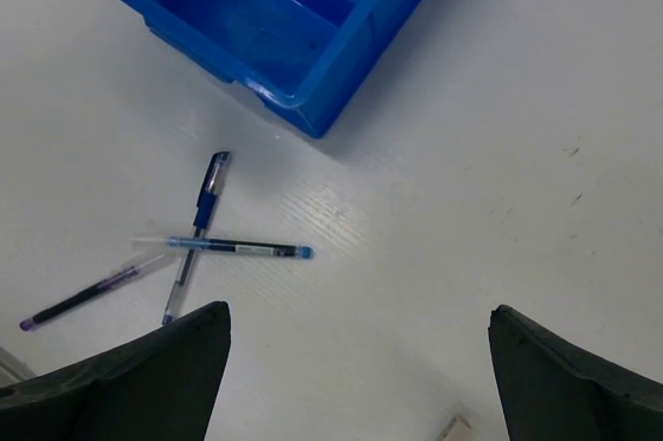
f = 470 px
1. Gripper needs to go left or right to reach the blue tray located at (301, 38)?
left
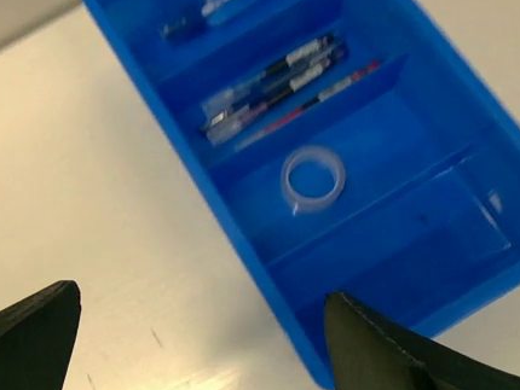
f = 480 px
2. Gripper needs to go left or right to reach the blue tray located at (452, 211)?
right
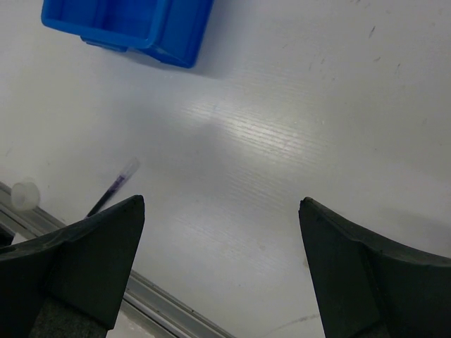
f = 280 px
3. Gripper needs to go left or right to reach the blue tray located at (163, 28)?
left
